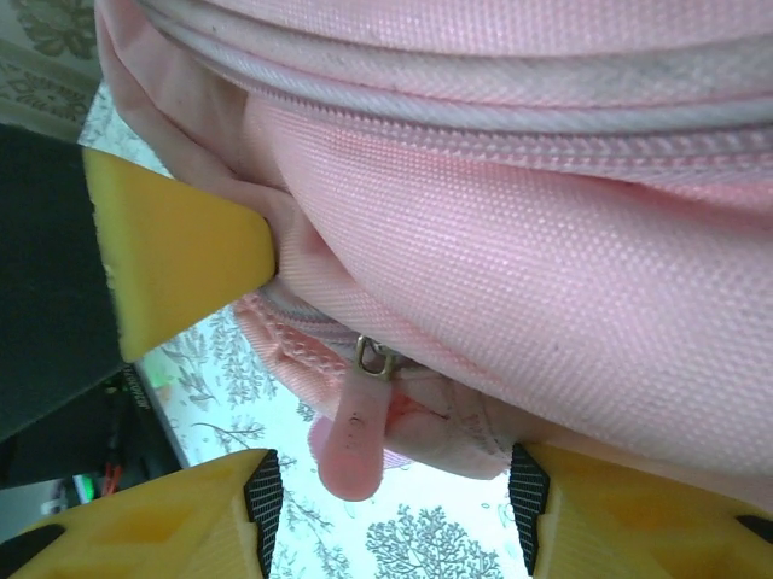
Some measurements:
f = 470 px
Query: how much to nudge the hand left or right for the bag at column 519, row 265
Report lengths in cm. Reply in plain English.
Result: The lateral shift required before the jaws line up with the bag at column 519, row 265 is 1.5 cm to the right.
